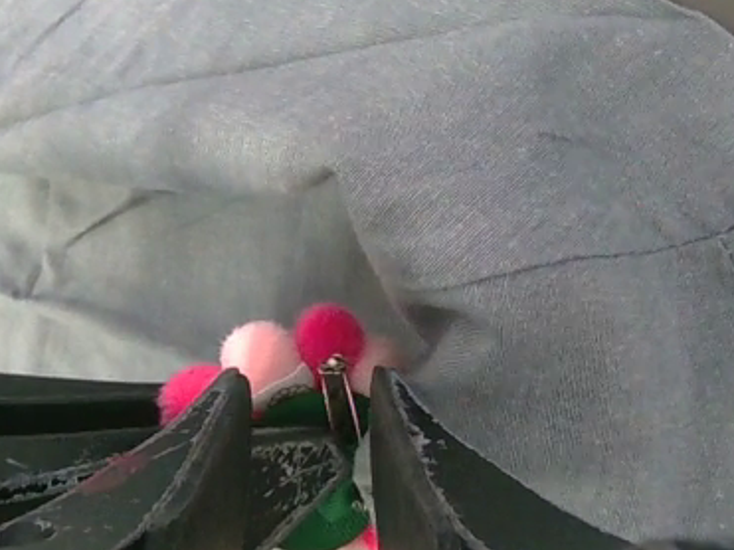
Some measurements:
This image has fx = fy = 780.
Which side edge, left or right, could the shirt near <586, 192> reach only after the longer sideways trip? Answer: left
If this photo were turned upside down, which would then appear lower in it: the metal clasp near <335, 386> or the green backing near <325, 525>? Answer: the metal clasp
